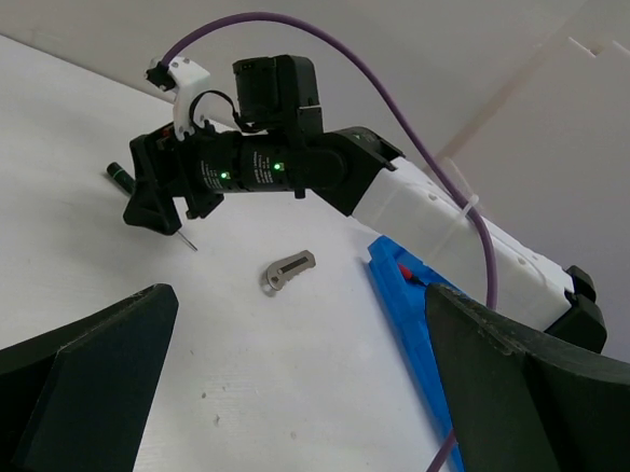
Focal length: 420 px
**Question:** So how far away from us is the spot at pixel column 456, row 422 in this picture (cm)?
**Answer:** It's about 12.0 centimeters away.

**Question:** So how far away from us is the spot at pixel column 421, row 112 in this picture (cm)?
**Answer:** Somewhere near 87.6 centimeters.

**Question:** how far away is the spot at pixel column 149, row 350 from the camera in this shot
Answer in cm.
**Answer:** Depth: 12.8 centimeters.

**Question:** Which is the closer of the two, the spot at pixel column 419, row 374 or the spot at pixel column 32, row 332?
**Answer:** The spot at pixel column 32, row 332 sits closer.

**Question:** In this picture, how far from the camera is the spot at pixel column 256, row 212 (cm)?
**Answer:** Roughly 64.5 centimeters from the viewpoint.

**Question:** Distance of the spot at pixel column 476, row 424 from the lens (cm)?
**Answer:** Looks like 10.5 centimeters.

